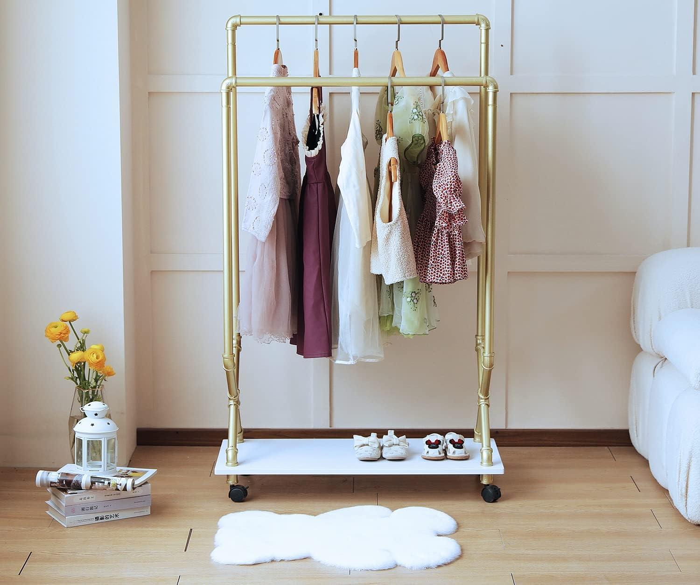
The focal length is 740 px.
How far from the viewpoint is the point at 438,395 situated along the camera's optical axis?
276cm

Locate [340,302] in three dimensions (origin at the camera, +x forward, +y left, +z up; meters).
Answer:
(2.23, 0.03, -0.03)

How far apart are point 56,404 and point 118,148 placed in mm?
909

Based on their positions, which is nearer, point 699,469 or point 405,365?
point 699,469

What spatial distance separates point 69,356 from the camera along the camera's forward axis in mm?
2359

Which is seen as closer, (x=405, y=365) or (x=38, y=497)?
(x=38, y=497)

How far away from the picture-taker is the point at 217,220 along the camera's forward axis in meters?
2.70

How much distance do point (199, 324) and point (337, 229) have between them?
2.52 feet

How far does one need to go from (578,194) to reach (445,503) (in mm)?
1222

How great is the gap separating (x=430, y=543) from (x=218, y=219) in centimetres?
137

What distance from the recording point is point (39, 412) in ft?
8.36

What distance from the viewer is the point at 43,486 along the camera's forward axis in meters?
2.16

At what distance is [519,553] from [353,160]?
117cm

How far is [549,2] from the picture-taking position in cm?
261

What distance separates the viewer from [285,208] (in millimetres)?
2297

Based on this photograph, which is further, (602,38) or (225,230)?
(602,38)

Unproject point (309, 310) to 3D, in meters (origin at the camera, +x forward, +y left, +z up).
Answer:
(2.27, 0.13, -0.06)

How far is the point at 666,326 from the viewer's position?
7.72 ft

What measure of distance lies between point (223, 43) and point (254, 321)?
1068 millimetres

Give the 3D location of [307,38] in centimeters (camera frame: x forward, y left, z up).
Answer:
(261, 15, 90)

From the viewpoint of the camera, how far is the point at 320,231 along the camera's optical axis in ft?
7.41
